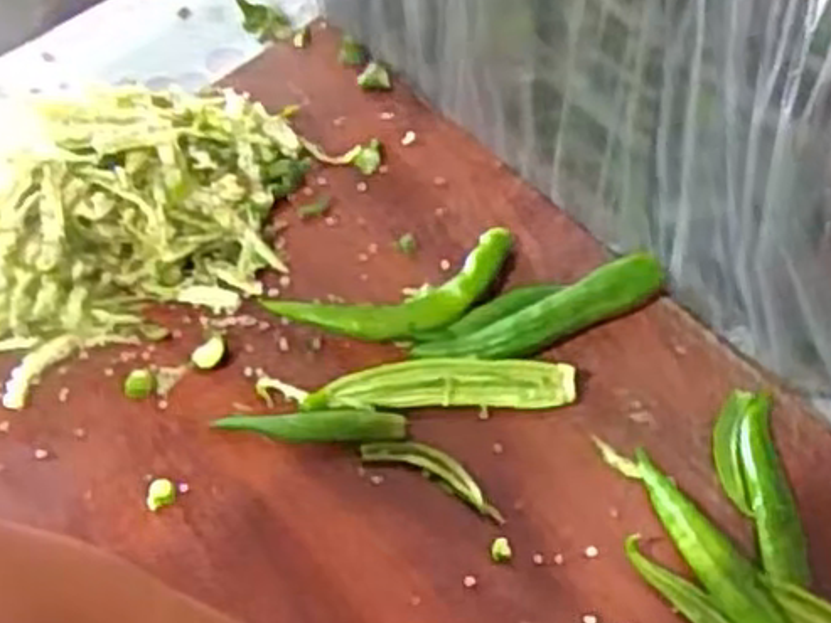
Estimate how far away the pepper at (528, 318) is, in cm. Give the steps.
Endpoints: (419, 356), (658, 260)
Physical size: about 13.4 cm
Size in the image = sqrt((658 - 419)^2 + (356 - 260)^2) = 258 px
Focal length: about 1140 px
Distance from the camera = focal length * physical size / size in the image = 1140 * 13.4 / 258 = 59.2 cm
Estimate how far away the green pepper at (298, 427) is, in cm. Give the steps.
Endpoints: (215, 427), (408, 427)
Physical size: about 9.8 cm
Size in the image = 408 - 215 = 193 px
Distance from the camera = focal length * physical size / size in the image = 1140 * 9.8 / 193 = 57.9 cm
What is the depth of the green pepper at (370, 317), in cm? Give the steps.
Endpoints: (263, 309), (512, 235)
Physical size: about 13.9 cm
Size in the image = sqrt((512 - 263)^2 + (309 - 235)^2) = 260 px
Distance from the camera = focal length * physical size / size in the image = 1140 * 13.9 / 260 = 60.9 cm
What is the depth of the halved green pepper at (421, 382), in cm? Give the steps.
Endpoints: (263, 382), (578, 388)
Physical size: about 16.2 cm
Size in the image = sqrt((578 - 263)^2 + (388 - 382)^2) = 315 px
Distance from the camera = focal length * physical size / size in the image = 1140 * 16.2 / 315 = 58.6 cm
